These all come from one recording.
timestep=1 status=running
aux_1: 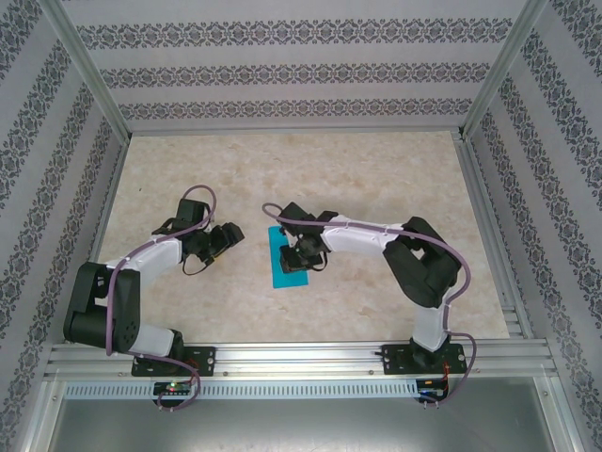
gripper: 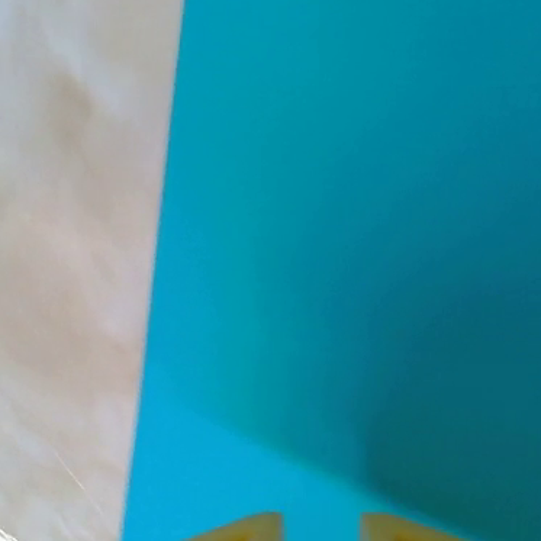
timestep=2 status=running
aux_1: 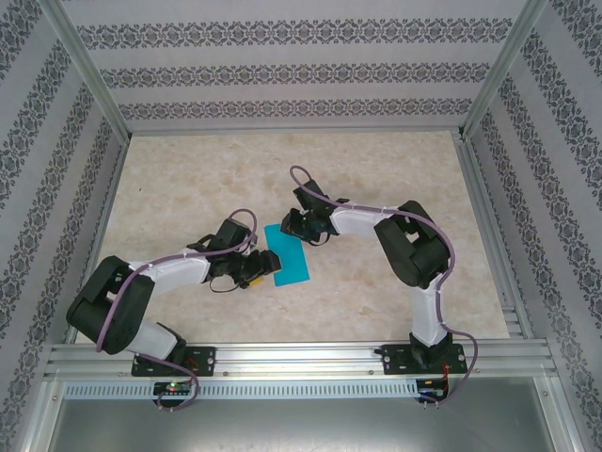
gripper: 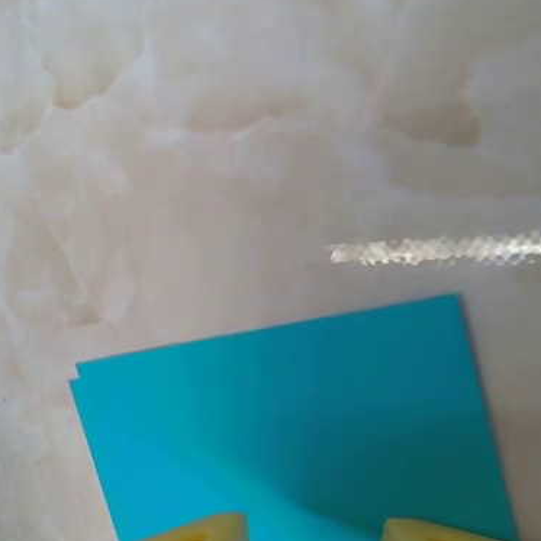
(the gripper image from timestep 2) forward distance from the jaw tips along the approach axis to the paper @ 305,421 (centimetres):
1
